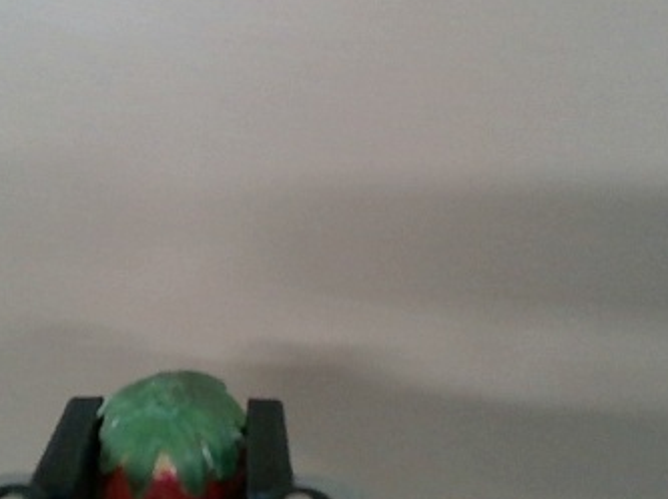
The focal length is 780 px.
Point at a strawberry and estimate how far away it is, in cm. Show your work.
Pixel: (173, 479)
Edges: (101, 465), (243, 465)
Size in pixels = 243 - 101 = 142 px
Real size: about 2.5 cm
Distance = focal length * real size / size in pixels = 780 * 2.5 / 142 = 13.7 cm
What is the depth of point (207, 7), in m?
0.20
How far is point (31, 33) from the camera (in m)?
0.20
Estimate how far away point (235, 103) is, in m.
0.20
